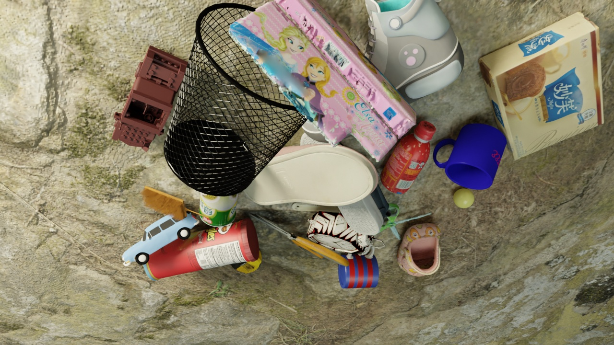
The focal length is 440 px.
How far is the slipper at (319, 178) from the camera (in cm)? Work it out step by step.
Edge pixels: (252, 181), (378, 182)
True size parallel to the image plane ≈ 20.9 cm
Size in pixels = √((378 - 252)² + (182 - 181)²) = 126 px
Depth = focal length × true size / size in pixels = 440 × 20.9 / 126 = 73.0 cm
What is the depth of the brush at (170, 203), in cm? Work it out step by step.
Edge pixels: (143, 188), (199, 215)
True size parallel to the image plane ≈ 11.2 cm
Size in pixels = √((199 - 143)² + (215 - 188)²) = 62 px
Depth = focal length × true size / size in pixels = 440 × 11.2 / 62 = 79.5 cm
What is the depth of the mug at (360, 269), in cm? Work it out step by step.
Edge pixels: (338, 271), (378, 271)
True size parallel to the image plane ≈ 9.3 cm
Size in pixels = 378 - 338 = 40 px
Depth = focal length × true size / size in pixels = 440 × 9.3 / 40 = 102.3 cm
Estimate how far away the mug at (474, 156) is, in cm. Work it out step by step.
Edge pixels: (433, 154), (502, 154)
True size parallel to the image plane ≈ 12.1 cm
Size in pixels = 502 - 433 = 69 px
Depth = focal length × true size / size in pixels = 440 × 12.1 / 69 = 77.2 cm
